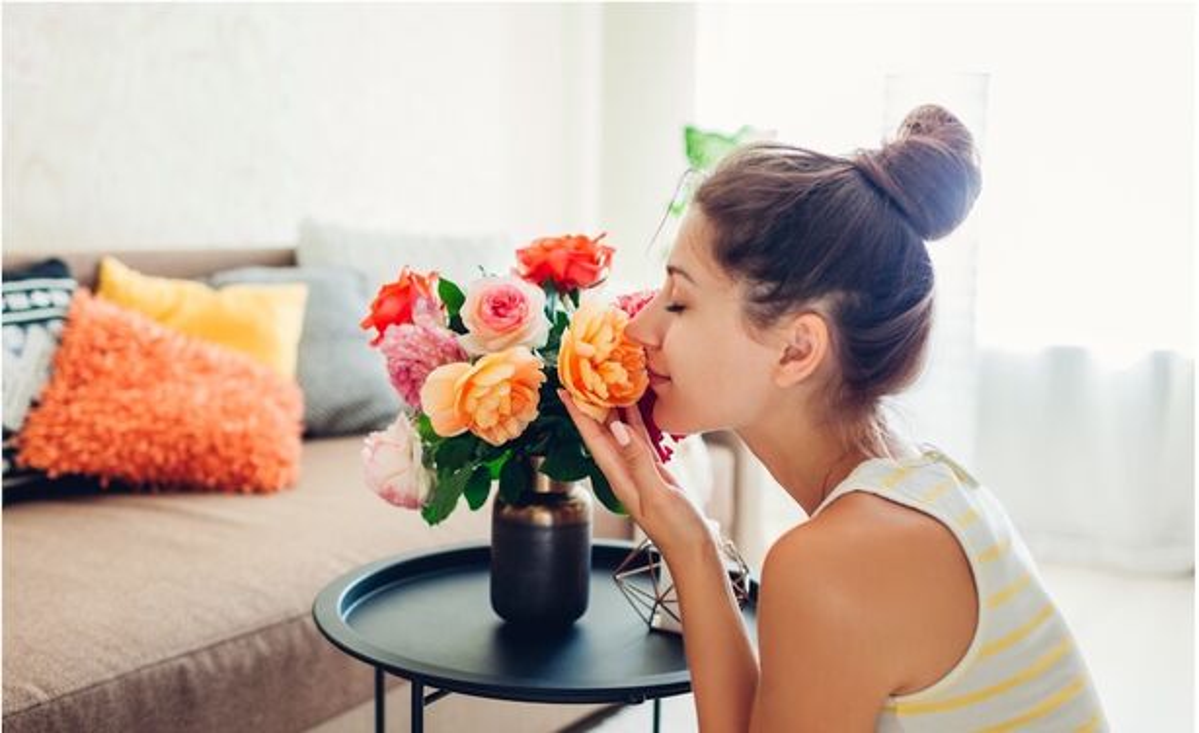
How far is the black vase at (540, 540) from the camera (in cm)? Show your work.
Edges: (536, 469), (536, 630)
Physical size ≈ 18.7 cm
Size in pixels = 630 - 469 = 161 px
Focal length ≈ 1210 px
Distance from the camera = focal length · physical size / size in pixels = 1210 · 18.7 / 161 = 140.5 cm
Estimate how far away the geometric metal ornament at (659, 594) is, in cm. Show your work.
Edges: (615, 585), (752, 585)
Physical size ≈ 17.2 cm
Size in pixels = 752 - 615 = 137 px
Distance from the camera = focal length · physical size / size in pixels = 1210 · 17.2 / 137 = 151.9 cm
